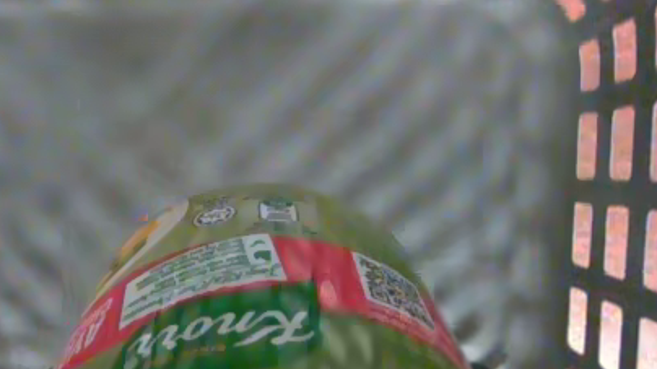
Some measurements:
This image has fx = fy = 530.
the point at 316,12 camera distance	0.249 metres.
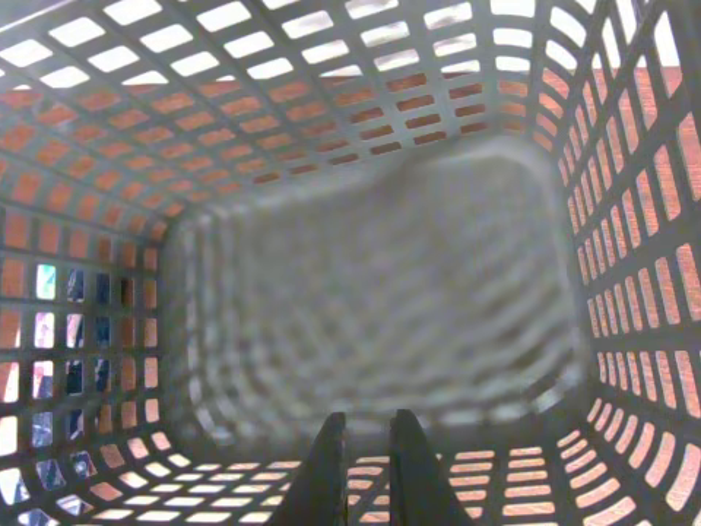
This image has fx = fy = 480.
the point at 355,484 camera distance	0.298 metres.
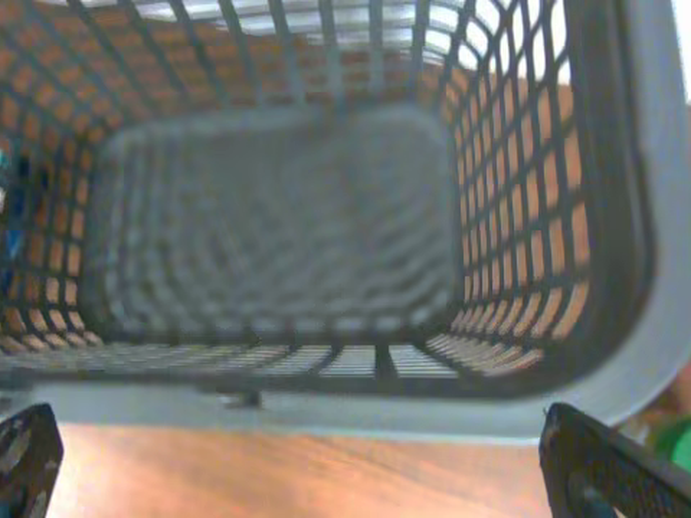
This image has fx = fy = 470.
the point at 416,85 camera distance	0.424 metres.
